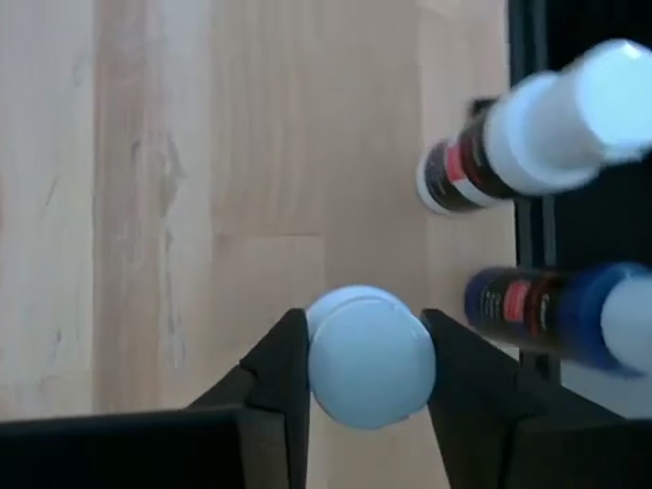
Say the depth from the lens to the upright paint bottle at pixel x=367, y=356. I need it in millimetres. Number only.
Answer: 87
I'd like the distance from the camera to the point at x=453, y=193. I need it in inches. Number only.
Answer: 6.6
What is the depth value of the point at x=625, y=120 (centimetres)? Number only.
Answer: 10.3
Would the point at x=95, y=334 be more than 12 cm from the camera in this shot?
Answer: Yes
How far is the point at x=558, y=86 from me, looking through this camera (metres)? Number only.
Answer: 0.110
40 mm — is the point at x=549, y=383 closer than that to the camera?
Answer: No
